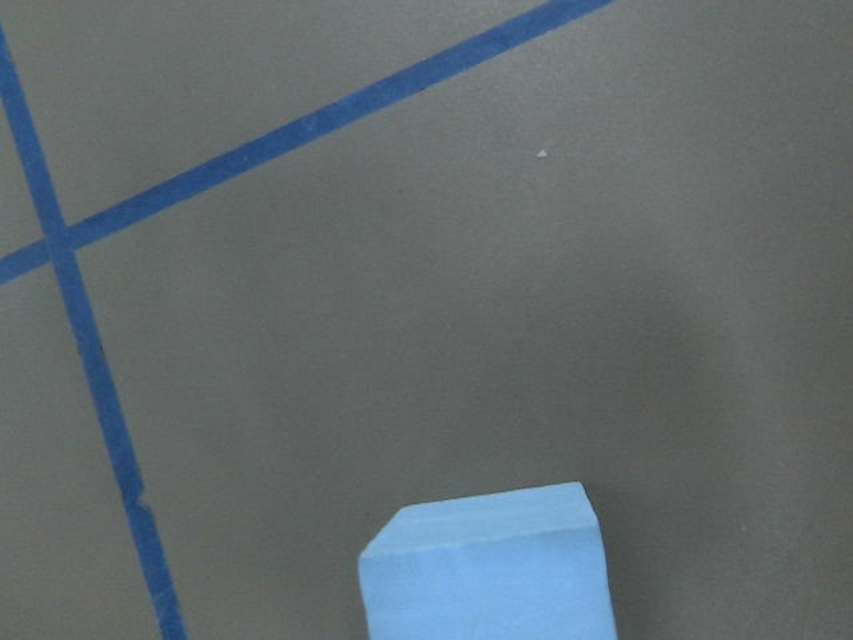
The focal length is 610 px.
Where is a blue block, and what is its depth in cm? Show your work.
Pixel: (508, 566)
Opposite edges: (363, 593), (604, 559)
Size in pixels = sqrt((604 - 363)^2 + (593 - 559)^2) = 243 px
Actual size: about 5.6 cm
Depth = focal length * actual size / size in pixels = 610 * 5.6 / 243 = 14.1 cm
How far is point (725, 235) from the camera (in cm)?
19.8
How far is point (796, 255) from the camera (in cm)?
19.4
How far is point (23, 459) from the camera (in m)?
0.231
